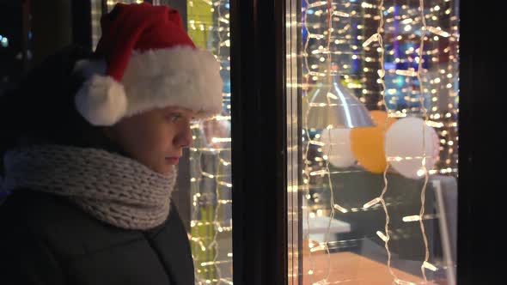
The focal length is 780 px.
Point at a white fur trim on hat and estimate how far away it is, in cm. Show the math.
Position in the image: (174, 81)
Edges: (123, 79), (222, 82)
Span in the image = √((222 − 123)² + (82 − 79)²) = 99 px
Real span ≈ 17.9 cm
Distance = focal length × real span / span in the image = 780 × 17.9 / 99 = 141.0 cm
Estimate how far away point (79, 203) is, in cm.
137.2
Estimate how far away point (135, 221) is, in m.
1.414
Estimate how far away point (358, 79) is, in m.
1.563
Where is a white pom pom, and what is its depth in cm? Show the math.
Position in the image: (101, 100)
Edges: (80, 89), (125, 113)
Span in the image = √((125 − 80)² + (113 − 89)²) = 51 px
Real span ≈ 8.8 cm
Distance = focal length × real span / span in the image = 780 × 8.8 / 51 = 134.6 cm
